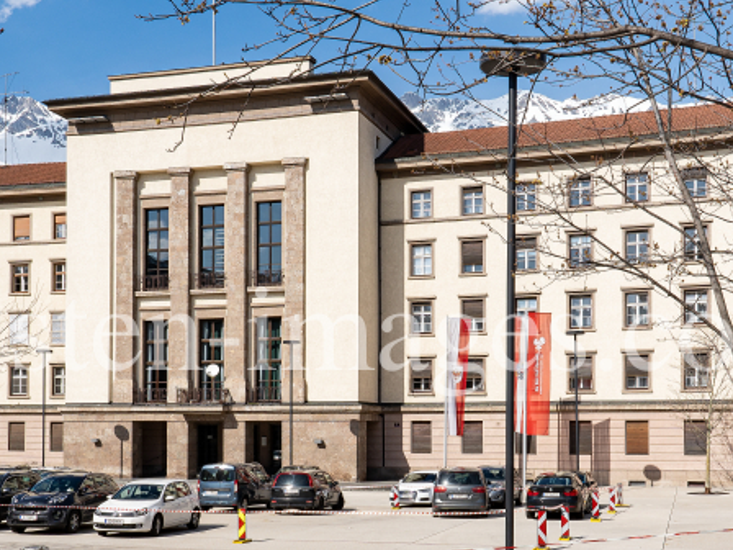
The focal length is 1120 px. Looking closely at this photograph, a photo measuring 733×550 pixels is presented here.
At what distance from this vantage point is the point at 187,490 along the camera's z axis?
30807mm

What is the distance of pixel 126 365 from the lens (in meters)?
56.3

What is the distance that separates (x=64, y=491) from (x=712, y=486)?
32.8 metres

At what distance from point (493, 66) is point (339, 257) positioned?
4718 centimetres

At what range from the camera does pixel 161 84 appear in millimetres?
58225

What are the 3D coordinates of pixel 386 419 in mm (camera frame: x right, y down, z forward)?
(1016, 7238, 55804)

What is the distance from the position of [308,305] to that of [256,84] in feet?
161

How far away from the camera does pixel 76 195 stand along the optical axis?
5796 cm

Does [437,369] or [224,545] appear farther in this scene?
[437,369]

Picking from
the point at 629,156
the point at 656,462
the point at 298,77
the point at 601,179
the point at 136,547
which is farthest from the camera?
the point at 656,462

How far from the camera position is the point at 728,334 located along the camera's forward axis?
33.8 feet

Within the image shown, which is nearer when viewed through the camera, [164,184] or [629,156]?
[629,156]

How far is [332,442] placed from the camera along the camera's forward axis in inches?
2077

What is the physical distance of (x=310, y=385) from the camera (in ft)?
176

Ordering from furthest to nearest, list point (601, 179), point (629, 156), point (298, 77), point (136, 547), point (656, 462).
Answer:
1. point (656, 462)
2. point (629, 156)
3. point (136, 547)
4. point (601, 179)
5. point (298, 77)

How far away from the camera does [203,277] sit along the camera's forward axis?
187ft

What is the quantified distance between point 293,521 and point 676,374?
2605 cm

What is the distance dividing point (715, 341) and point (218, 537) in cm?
2813

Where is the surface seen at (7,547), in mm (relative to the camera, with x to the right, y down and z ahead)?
(-8082, 6123, 24833)

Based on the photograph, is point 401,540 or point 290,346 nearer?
point 401,540

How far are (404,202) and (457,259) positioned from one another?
13.0 feet

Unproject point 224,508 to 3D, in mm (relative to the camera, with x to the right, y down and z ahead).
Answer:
(-4777, 7861, 37424)

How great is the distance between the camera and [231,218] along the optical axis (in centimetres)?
5594
